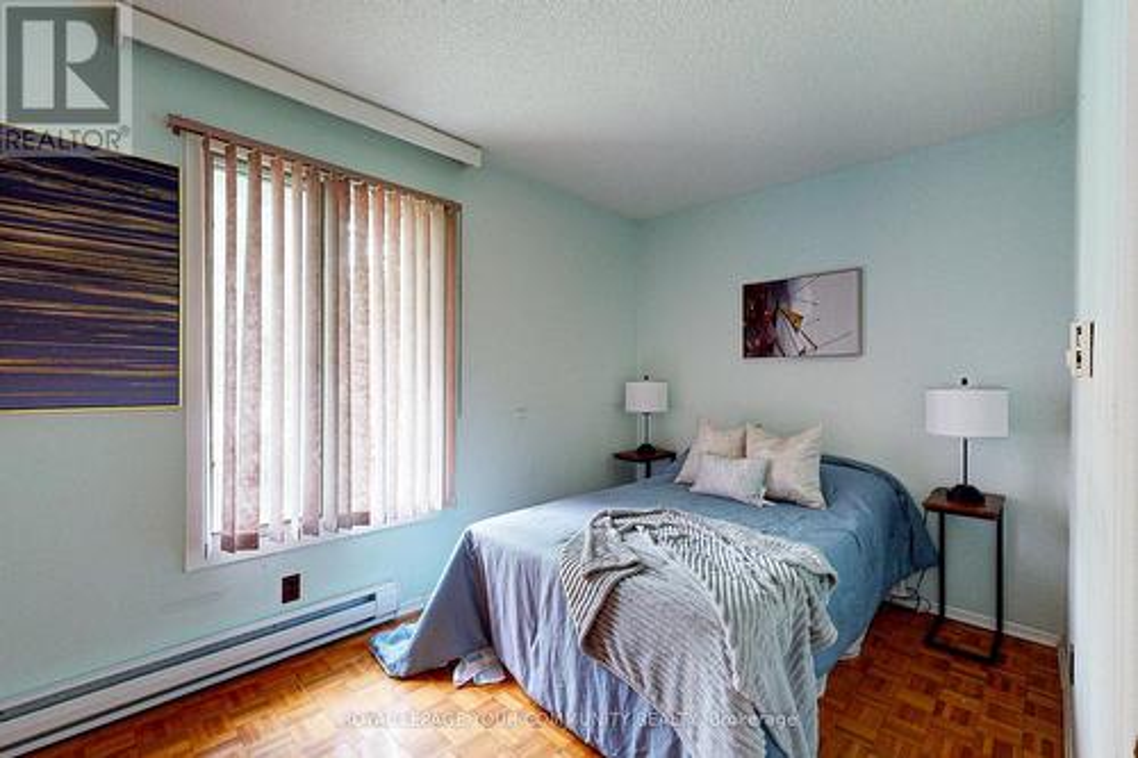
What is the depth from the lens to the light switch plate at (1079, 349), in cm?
118.5
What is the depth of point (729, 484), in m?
2.643
